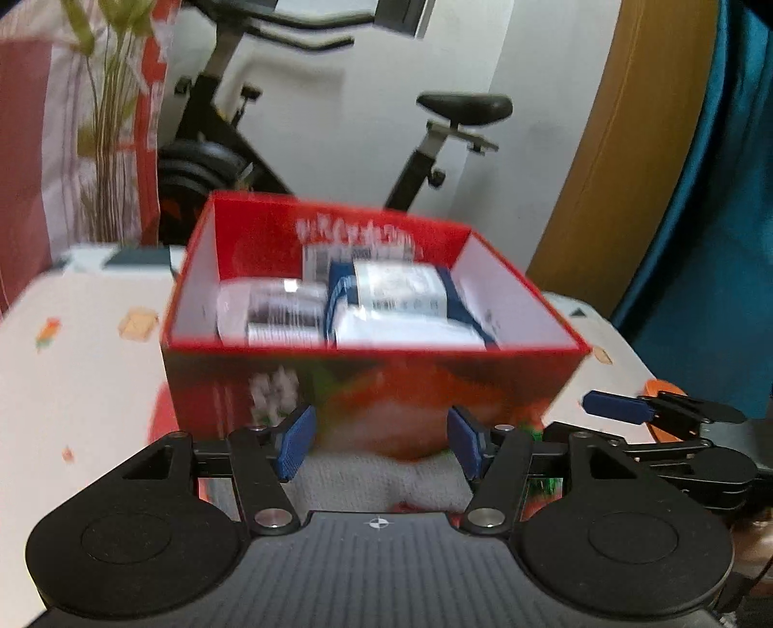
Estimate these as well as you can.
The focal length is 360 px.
[request] Longest side of the white label at x=395, y=286 — how long? (in cm) A rough figure will do. Answer in JSON.
[reply] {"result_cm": 9}
[request] Which sits further from the lens, the white label at x=395, y=286 or the red cardboard box? Answer in JSON.
[reply] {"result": "white label"}
[request] If you stretched a string from the white label at x=395, y=286 straight to the red cardboard box at x=382, y=402, how long would it be? (in cm) A rough figure will do. Answer in JSON.
[reply] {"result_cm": 17}
